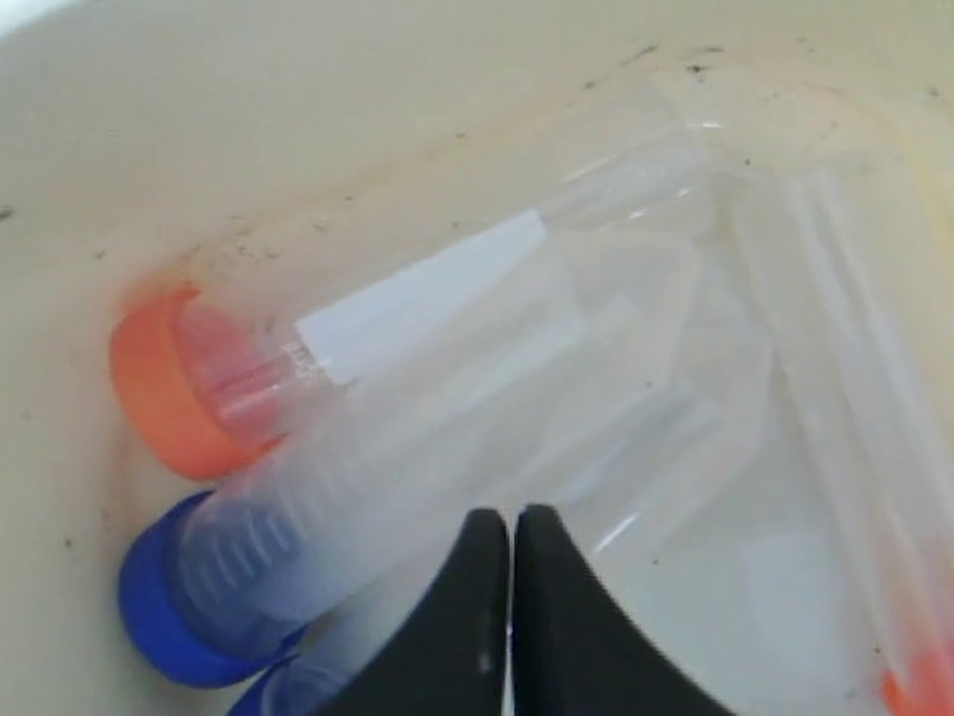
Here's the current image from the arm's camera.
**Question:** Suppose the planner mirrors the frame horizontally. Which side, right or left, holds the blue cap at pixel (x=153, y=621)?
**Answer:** right

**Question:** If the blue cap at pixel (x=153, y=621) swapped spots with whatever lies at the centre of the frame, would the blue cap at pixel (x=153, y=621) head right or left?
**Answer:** right

